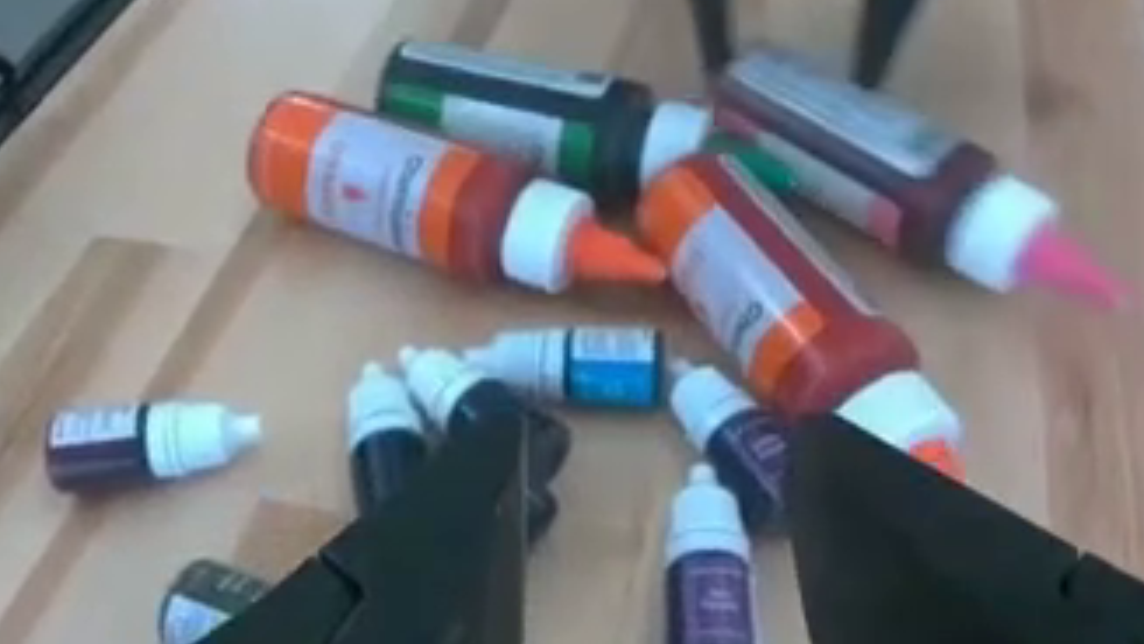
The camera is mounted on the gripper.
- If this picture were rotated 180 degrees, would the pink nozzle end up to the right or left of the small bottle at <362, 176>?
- Left.
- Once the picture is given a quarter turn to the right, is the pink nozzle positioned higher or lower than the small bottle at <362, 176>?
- Lower.
